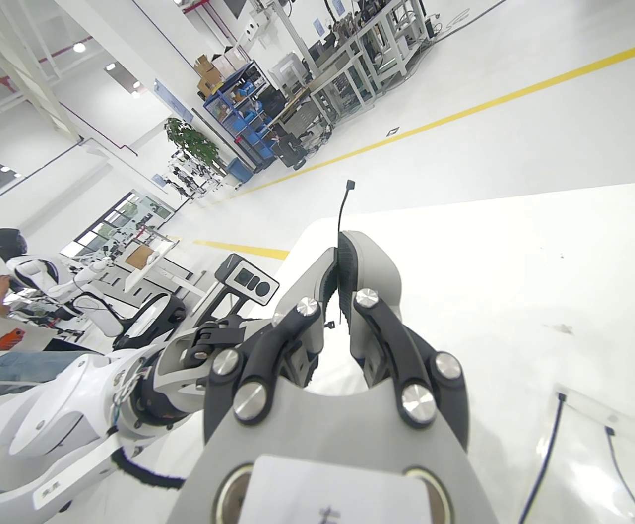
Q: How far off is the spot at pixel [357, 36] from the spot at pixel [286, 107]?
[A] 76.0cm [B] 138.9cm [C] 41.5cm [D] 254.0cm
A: [B] 138.9cm
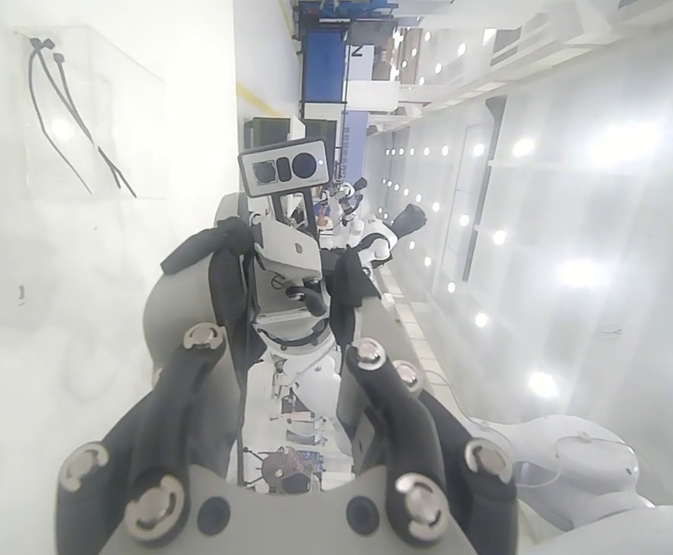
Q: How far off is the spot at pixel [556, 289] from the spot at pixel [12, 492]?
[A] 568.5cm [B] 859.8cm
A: [A] 568.5cm
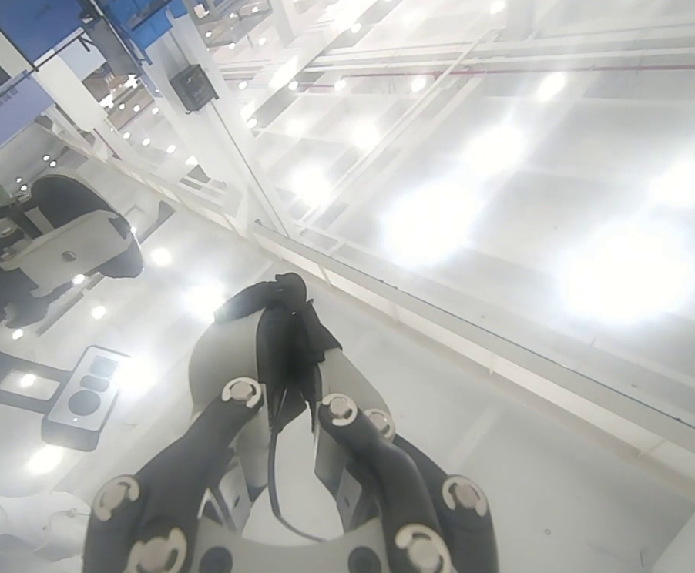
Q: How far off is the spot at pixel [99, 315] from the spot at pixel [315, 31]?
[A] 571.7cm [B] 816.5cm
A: [A] 571.7cm
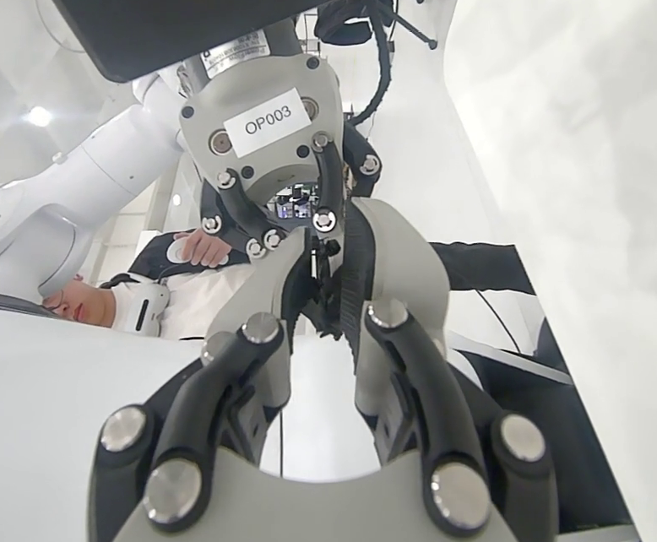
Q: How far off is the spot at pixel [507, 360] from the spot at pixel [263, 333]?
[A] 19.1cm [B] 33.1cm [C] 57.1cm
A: [C] 57.1cm
